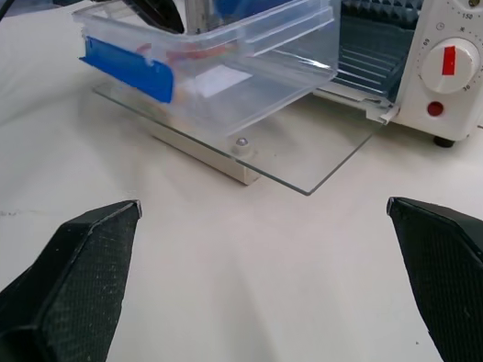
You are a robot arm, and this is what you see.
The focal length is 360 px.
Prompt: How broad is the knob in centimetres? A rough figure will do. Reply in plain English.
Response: I'd estimate 4 centimetres.

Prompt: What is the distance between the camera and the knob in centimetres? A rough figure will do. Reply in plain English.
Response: It's roughly 26 centimetres from the lens.

